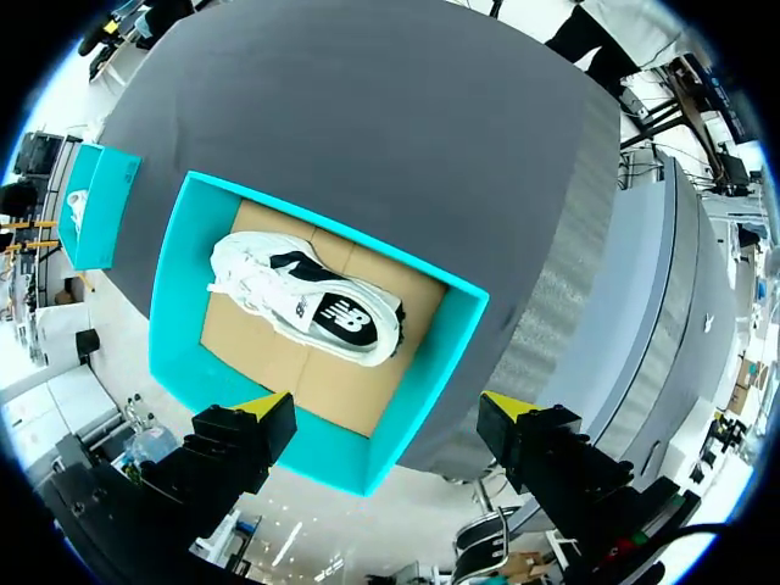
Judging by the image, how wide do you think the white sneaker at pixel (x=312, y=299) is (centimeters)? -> approx. 9.2 centimeters
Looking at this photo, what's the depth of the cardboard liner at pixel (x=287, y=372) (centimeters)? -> approx. 38.2 centimeters
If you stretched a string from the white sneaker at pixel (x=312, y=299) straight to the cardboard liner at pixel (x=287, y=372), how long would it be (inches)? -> approx. 7.1 inches
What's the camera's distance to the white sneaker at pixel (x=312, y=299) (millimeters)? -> approx. 271 millimeters
